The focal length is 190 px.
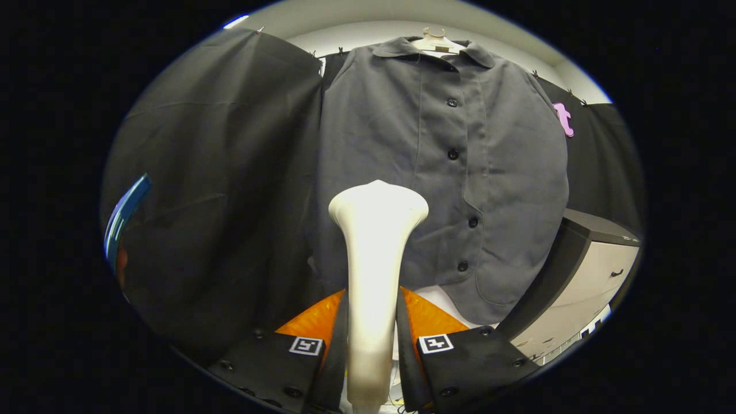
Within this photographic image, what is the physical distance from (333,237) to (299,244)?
76.9 centimetres

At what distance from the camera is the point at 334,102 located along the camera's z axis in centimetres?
26.2

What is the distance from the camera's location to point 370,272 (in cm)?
12.3

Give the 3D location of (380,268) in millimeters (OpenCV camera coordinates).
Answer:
(4, 43, 125)

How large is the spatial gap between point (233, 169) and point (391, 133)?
1.987 feet

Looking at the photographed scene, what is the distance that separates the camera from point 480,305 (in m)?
0.237

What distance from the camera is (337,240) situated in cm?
29.7

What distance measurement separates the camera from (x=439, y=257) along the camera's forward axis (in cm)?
26.4

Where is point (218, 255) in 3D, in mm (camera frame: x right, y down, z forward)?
(-573, 174, 504)

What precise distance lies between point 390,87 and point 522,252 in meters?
0.376

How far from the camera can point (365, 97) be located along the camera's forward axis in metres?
0.259

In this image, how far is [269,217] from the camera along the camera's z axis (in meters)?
0.760

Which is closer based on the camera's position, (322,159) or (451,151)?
(451,151)

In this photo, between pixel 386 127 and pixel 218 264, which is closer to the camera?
pixel 386 127

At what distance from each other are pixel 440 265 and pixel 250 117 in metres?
0.855

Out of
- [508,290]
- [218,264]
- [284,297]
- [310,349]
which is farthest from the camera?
[284,297]

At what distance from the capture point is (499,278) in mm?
228
